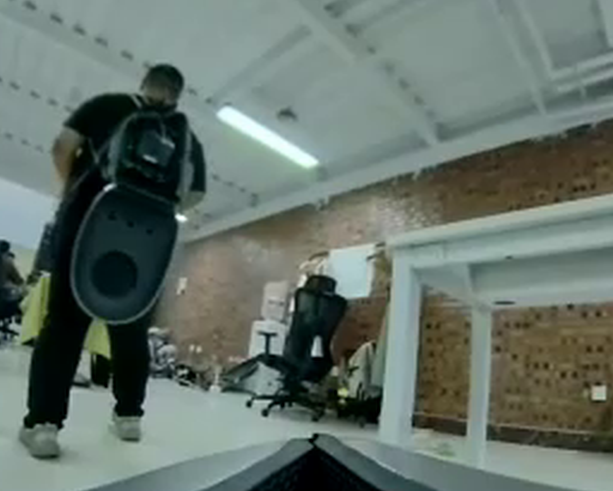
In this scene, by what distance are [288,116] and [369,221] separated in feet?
4.58

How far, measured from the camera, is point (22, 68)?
3197 mm

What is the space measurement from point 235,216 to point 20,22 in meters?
3.91

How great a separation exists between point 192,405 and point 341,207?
2701 millimetres

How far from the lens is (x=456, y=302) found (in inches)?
114.66

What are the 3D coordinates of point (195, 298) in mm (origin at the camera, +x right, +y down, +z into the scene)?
(-1854, 874, 5861)

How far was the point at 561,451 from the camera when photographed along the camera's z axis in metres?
1.90

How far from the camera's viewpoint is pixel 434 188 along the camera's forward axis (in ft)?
11.19

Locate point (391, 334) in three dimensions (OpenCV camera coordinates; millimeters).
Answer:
(190, 198, 786)

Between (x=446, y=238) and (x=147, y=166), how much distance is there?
1047 mm

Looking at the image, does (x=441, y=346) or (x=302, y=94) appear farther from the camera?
(x=302, y=94)

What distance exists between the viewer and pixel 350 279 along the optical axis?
10.707 ft

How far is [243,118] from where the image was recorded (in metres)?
3.24

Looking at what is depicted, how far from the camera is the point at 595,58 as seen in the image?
2096 mm

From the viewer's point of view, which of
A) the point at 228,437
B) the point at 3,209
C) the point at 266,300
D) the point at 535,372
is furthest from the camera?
the point at 3,209

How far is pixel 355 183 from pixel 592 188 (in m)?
2.44

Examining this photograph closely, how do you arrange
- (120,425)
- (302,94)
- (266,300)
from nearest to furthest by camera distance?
(120,425)
(302,94)
(266,300)

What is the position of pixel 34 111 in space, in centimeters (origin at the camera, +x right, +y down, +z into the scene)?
(-352.2, -178.1, 395.7)

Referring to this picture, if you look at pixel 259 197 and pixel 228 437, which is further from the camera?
pixel 259 197

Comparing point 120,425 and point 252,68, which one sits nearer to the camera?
point 120,425

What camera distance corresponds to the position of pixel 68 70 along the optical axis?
3.27 m

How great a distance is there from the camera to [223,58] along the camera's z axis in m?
3.07

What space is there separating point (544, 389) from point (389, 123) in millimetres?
2843
